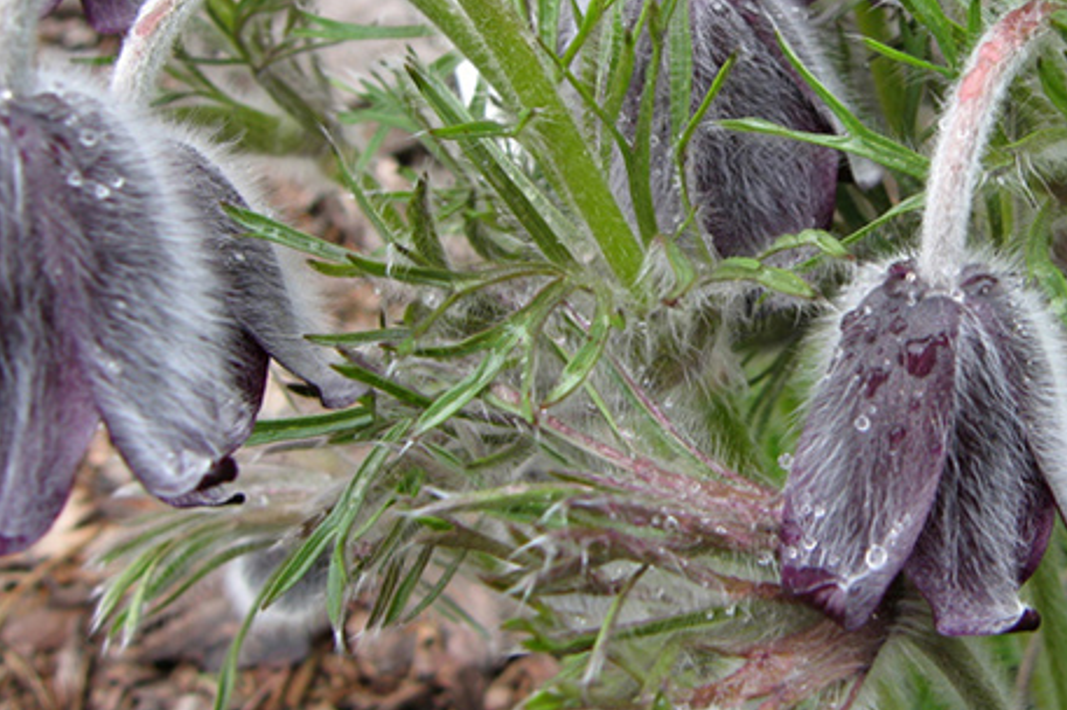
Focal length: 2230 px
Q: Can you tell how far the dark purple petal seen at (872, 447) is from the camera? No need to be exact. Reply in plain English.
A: 8 inches or so.
